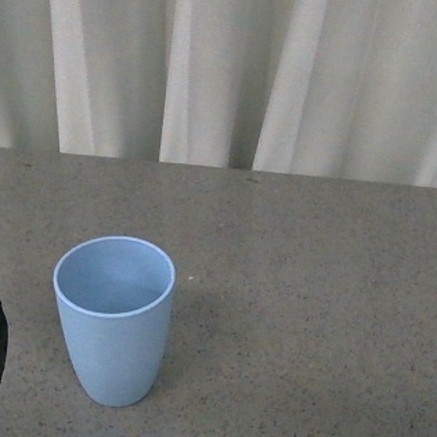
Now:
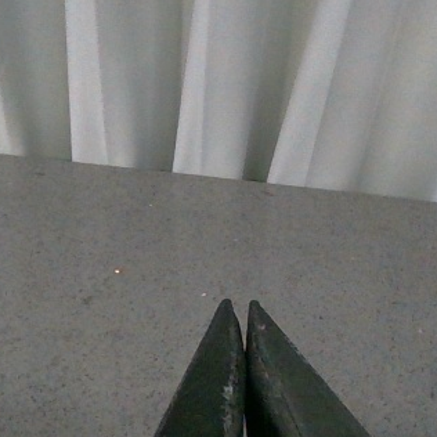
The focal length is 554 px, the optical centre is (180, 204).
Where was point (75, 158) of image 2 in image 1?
[62, 149]
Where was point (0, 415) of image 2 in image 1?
out of view
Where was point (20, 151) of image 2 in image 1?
[7, 143]
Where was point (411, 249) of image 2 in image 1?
[393, 232]
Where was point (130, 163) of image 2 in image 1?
[117, 153]
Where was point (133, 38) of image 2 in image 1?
[118, 29]
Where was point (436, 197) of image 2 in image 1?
[417, 181]
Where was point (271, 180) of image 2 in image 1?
[256, 168]
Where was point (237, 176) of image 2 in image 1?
[222, 164]
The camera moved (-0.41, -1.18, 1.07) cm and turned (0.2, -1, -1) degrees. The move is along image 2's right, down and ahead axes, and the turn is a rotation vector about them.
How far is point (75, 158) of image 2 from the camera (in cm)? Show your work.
Same point in image 1: (62, 149)
Lens distortion: small
With the camera's turn undone = (62, 149) rotated by (-0.2, 1, 1) degrees = (73, 149)
Parallax in y = 149 - 158 = -9 px, too small to triangulate
Estimated depth ≈ 71.5 cm
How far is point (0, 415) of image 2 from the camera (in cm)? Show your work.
Same point in image 1: out of view, so can't triangulate
Estimated depth ≈ 38.3 cm
